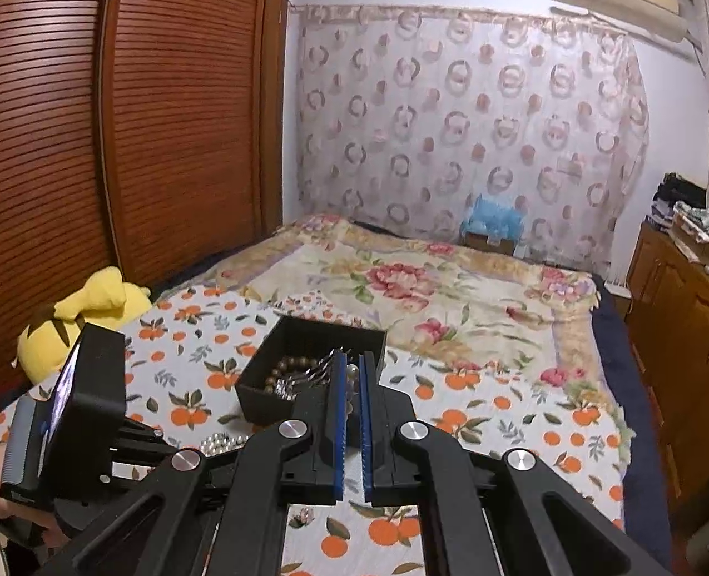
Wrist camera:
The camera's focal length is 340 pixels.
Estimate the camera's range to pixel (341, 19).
roughly 69.3 in

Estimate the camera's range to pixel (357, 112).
roughly 79.6 in

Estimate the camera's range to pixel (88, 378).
roughly 4.9 in

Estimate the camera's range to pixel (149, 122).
roughly 32.4 in

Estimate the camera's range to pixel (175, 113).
roughly 35.5 in

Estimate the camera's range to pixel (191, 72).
roughly 35.1 in

